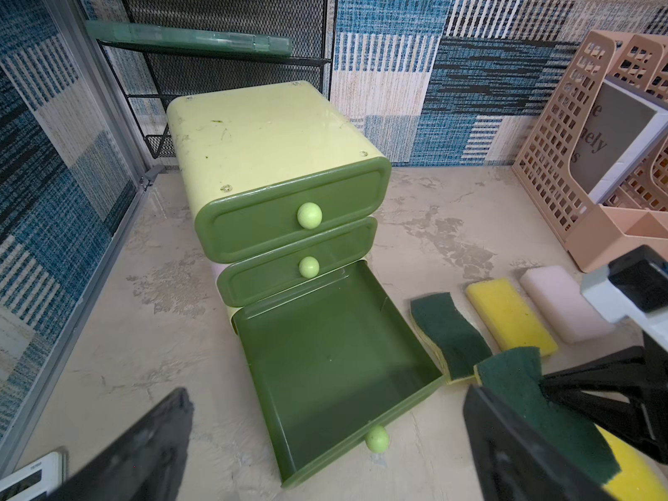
**Is the surface at 654,78 further back in the scene than the surface at 578,464? Answer yes or no.**
yes

**Tell me how far into the scene the surface at 143,89 sits, measured from the camera.**
around 54.9cm

**Hey, which is nearer the camera, the surface at 64,77 or the surface at 476,129?**
the surface at 64,77

**Guess how far the surface at 578,144 is from the lens.**
around 52.9cm

**Could you estimate how far the surface at 342,341 is from the camera?**
around 38.9cm

**Length of the straight line joining the surface at 143,89 and the surface at 578,464?**
around 80.5cm

**Compute the norm of the vector from the surface at 64,77 to the surface at 342,341.**
around 57.2cm

